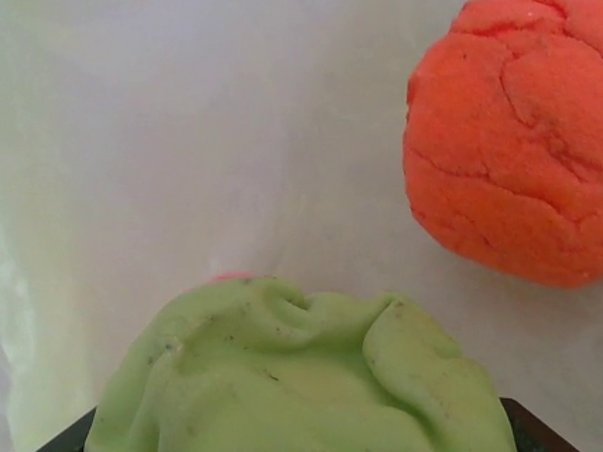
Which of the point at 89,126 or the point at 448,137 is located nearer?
the point at 448,137

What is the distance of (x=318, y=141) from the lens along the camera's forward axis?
0.644 ft

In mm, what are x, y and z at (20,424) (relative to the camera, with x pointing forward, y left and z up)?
(217, 111, -78)

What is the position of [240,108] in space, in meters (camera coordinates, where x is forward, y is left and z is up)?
(0.222, 0.024, 0.047)

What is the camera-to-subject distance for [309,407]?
0.076 metres

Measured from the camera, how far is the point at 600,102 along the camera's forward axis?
3.75 inches

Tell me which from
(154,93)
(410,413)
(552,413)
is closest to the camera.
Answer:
(410,413)

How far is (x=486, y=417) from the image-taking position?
7.8cm

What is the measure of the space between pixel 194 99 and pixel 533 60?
164mm

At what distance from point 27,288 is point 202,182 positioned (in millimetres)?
100

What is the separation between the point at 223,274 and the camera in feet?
0.639

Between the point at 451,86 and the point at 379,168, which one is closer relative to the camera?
the point at 451,86

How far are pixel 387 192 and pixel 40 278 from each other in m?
0.163

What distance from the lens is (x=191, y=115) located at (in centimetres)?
23.6

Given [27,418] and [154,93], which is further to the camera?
[154,93]

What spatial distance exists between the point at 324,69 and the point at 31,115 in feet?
0.590

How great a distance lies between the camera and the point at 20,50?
0.332 meters

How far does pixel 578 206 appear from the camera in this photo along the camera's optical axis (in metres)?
0.098

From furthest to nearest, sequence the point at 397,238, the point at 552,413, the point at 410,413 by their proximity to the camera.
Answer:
the point at 397,238
the point at 552,413
the point at 410,413

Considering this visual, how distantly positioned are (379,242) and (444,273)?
0.023 metres

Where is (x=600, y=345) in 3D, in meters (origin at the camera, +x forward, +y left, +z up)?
(0.130, -0.071, -0.028)

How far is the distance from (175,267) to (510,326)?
121 millimetres

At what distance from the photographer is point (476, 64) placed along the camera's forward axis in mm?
108
